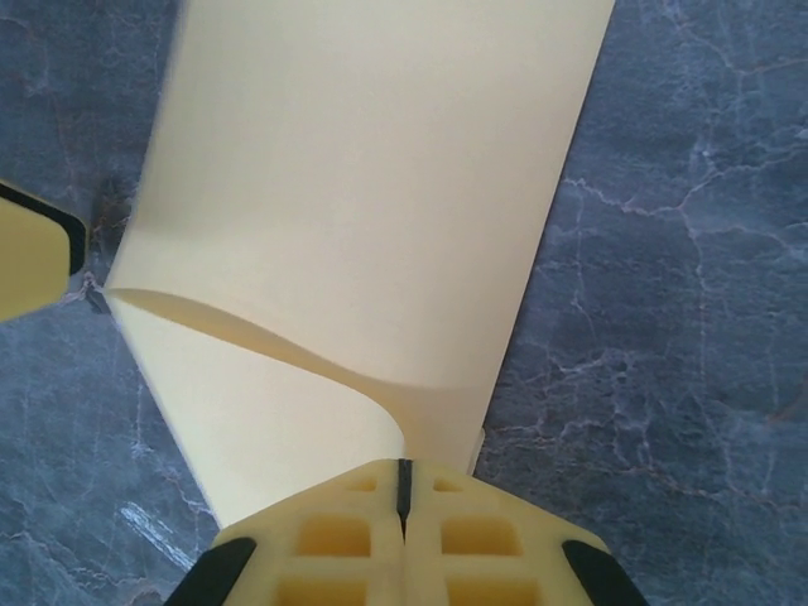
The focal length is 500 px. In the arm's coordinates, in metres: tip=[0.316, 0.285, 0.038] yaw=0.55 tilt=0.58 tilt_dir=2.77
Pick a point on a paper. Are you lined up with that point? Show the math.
Paper: pixel (355, 160)
Going straight down, the gripper lands at: (443, 453)
Gap right in the picture ≈ -0.022 m
Gap up in the picture ≈ 0.069 m
Picture right, in the arm's axes = (cos(yaw), sin(yaw)) = (cos(0.55), sin(0.55)) = (0.853, 0.523)
Picture up, in the arm's axes = (-sin(yaw), cos(yaw)) = (-0.523, 0.853)
Move = gap right × picture right + gap up × picture up = -0.022 × (0.853, 0.523) + 0.069 × (-0.523, 0.853) = (-0.055, 0.047) m
New position = tip + move = (0.316, 0.285) + (-0.055, 0.047) = (0.261, 0.332) m
Length of the move = √((-0.055)² + 0.047²) = 0.072 m
Lined up (within 0.02 m)? 0.072 ≥ 0.02, so no
